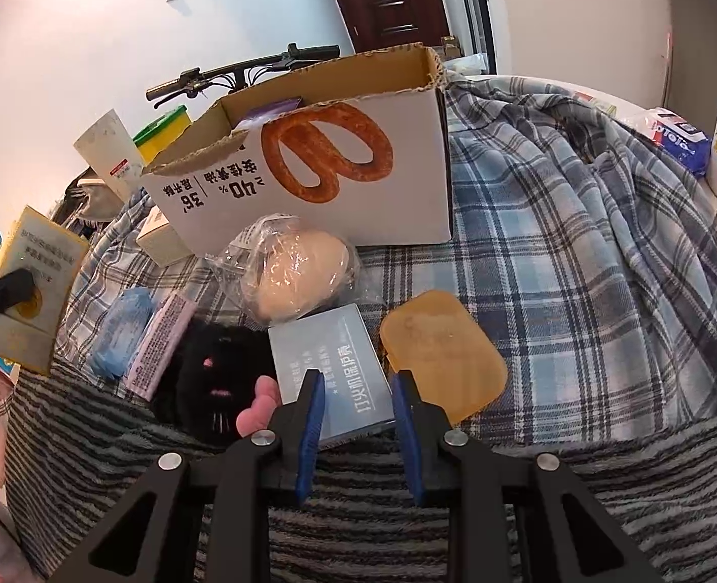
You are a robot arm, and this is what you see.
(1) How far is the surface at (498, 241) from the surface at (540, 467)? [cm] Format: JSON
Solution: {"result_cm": 14.7}
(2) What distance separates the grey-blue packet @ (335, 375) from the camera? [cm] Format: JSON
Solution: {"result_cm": 13.3}
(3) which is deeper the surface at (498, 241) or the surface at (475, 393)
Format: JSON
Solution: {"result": "surface at (498, 241)"}
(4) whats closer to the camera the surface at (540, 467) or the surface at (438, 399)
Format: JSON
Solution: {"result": "surface at (540, 467)"}
